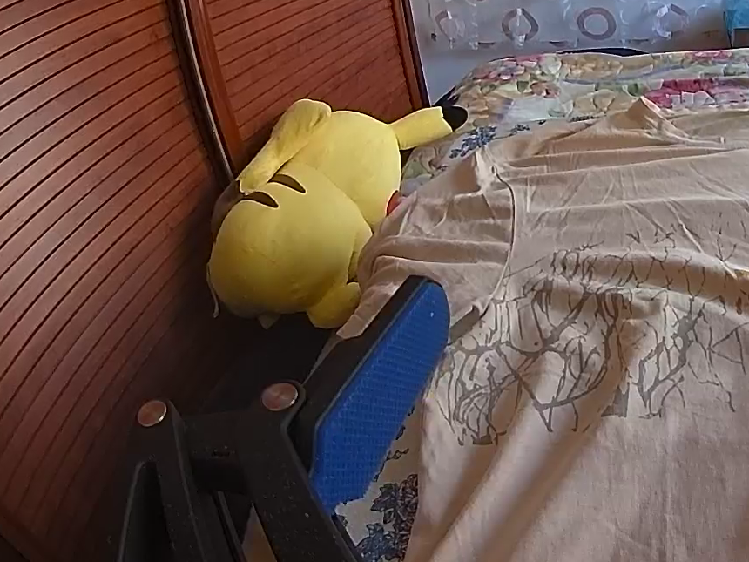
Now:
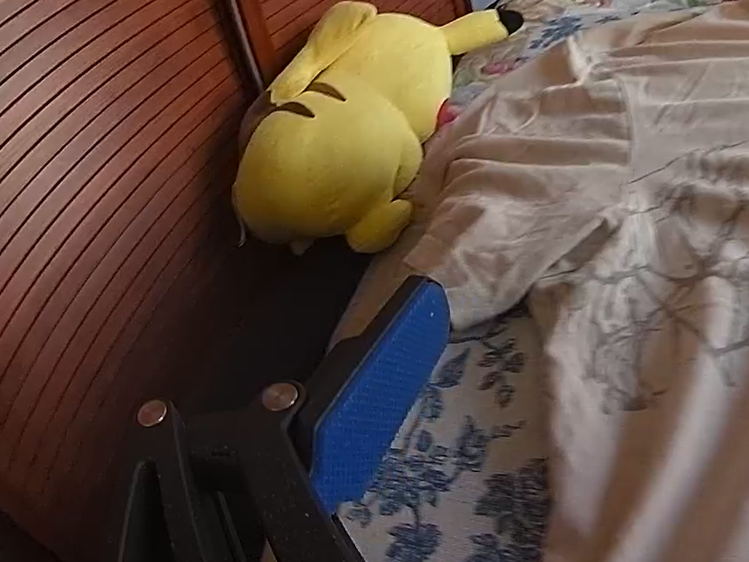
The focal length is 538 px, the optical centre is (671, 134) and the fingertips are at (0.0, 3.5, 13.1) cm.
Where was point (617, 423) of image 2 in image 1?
[467, 452]
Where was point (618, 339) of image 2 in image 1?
[478, 394]
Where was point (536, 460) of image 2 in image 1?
[413, 475]
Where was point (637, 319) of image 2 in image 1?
[493, 381]
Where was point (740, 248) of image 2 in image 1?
[578, 330]
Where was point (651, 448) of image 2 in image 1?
[487, 470]
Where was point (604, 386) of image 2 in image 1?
[462, 426]
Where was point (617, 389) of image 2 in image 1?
[471, 429]
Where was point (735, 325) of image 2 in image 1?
[561, 388]
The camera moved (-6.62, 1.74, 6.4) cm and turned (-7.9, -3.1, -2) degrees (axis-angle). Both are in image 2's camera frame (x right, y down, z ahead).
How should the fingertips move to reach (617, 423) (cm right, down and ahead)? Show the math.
In image 1: (467, 452)
Lens distortion: too large to triangulate
Estimated depth ≈ 15.1 cm
Right of the camera ≈ -1.7 cm
Down from the camera ≈ 9.1 cm
From the fingertips = (right, down, depth) - fingertips = (-1.7, 9.1, 15.1) - (0.0, 3.5, 13.1) = (-1.7, 5.6, 2.0) cm
If I closed now, would that point be between the fingertips? no
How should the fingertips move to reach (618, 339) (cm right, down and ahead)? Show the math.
In image 1: (478, 394)
Lens distortion: too large to triangulate
Estimated depth ≈ 18.6 cm
Right of the camera ≈ -1.9 cm
Down from the camera ≈ 7.5 cm
From the fingertips = (right, down, depth) - fingertips = (-1.9, 7.5, 18.6) - (0.0, 3.5, 13.1) = (-1.9, 4.0, 5.5) cm
If I closed now, would that point be between the fingertips? no
